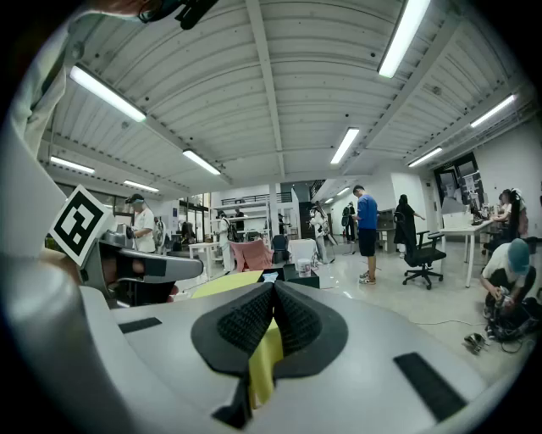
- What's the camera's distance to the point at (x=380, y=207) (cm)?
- 383.1 centimeters
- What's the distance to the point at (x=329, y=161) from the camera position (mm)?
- 3773 millimeters
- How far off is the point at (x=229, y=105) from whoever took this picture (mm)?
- 1645 millimeters
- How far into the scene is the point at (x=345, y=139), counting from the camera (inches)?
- 79.6 inches
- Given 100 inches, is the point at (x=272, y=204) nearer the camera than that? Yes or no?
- no
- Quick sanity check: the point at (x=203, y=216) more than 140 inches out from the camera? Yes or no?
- yes
